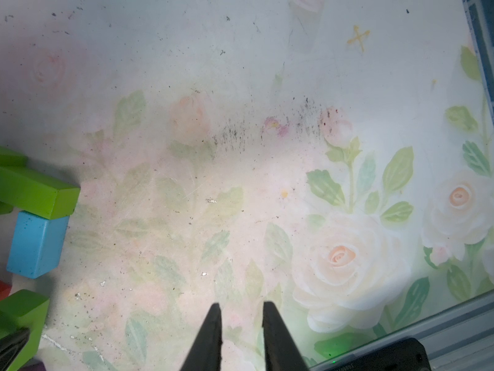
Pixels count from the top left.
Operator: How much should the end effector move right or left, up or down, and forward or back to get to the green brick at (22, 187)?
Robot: left: 206 mm, then up: 1 mm, then forward: 114 mm
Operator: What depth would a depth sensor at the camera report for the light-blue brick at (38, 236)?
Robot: 204 mm
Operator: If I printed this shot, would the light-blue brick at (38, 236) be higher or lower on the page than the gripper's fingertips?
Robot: higher
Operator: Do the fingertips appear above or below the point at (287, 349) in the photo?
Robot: above
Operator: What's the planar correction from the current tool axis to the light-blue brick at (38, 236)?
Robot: left: 195 mm, then down: 41 mm
